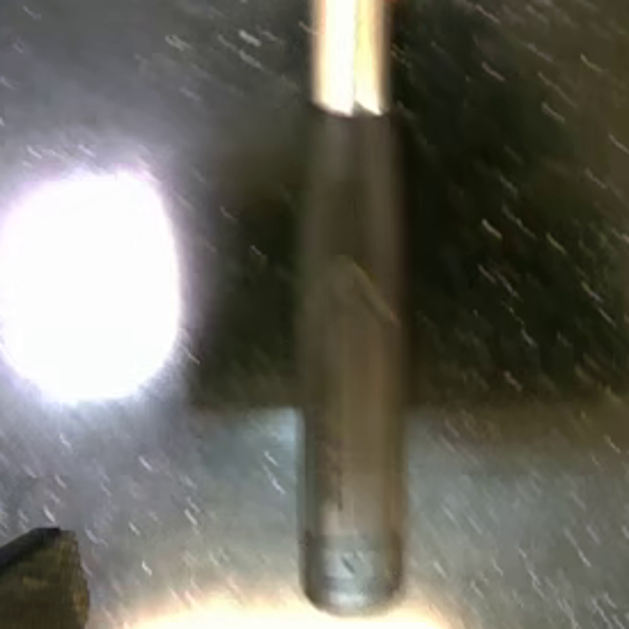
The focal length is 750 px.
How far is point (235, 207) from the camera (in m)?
0.113
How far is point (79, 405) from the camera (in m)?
0.121
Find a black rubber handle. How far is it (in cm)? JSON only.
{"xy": [352, 345], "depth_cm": 10.7}
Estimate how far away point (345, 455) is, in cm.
10.9
